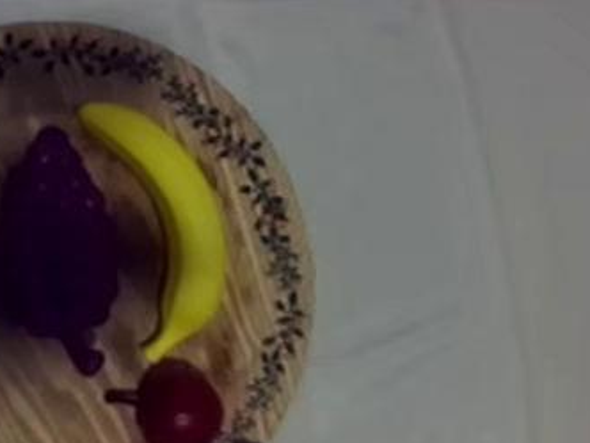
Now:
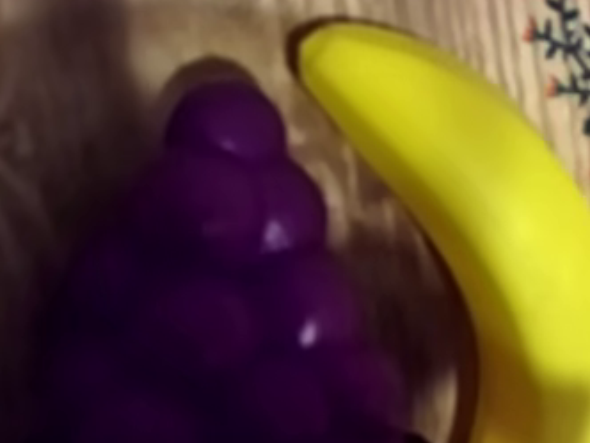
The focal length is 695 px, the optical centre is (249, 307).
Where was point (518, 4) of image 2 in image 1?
[161, 89]
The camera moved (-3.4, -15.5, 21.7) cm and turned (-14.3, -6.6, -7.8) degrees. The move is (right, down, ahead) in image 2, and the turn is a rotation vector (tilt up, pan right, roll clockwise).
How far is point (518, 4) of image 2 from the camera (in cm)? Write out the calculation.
Match in image 1: (161, 89)
Lens distortion: too large to triangulate
Depth ≈ 10.9 cm
